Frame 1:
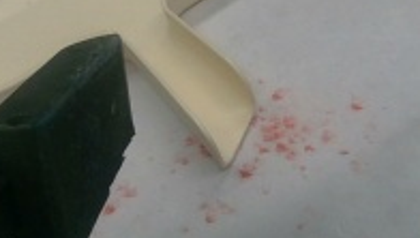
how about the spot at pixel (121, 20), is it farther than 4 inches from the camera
Yes.
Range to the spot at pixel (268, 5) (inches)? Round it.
It's 9 inches away.
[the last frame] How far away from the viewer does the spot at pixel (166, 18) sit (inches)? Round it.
The spot at pixel (166, 18) sits about 9 inches away.
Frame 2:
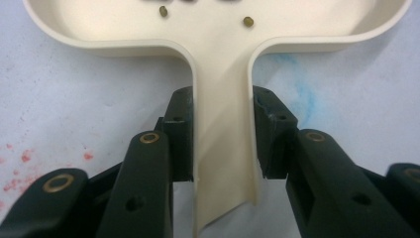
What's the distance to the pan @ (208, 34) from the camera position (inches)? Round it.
That's 4 inches.
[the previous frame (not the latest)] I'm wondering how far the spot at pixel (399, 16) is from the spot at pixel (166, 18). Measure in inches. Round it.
Around 4 inches.
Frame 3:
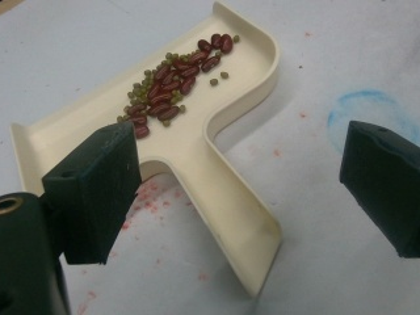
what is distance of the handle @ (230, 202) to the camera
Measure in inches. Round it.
I'd say 6 inches.
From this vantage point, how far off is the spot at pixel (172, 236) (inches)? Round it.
I'd estimate 6 inches.
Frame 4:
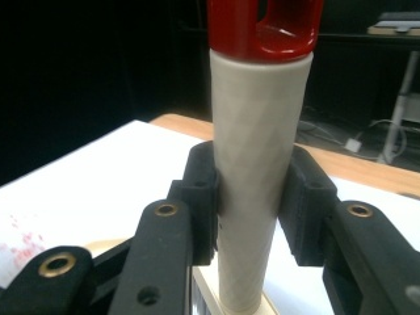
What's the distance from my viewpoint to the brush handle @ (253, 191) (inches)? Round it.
Around 3 inches.
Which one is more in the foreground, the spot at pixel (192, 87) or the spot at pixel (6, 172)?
The spot at pixel (6, 172) sits closer.
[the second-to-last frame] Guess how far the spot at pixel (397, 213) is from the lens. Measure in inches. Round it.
The depth is 3 inches.
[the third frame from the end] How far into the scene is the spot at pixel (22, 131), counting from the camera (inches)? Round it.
Close to 4 inches.
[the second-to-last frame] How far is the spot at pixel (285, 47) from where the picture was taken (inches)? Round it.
Close to 8 inches.
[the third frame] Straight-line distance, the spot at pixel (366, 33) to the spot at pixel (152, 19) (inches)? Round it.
About 7 inches apart.
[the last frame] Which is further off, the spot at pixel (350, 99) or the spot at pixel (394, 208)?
Probably the spot at pixel (350, 99).
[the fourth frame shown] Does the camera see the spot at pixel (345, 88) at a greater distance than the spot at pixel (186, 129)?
Yes.
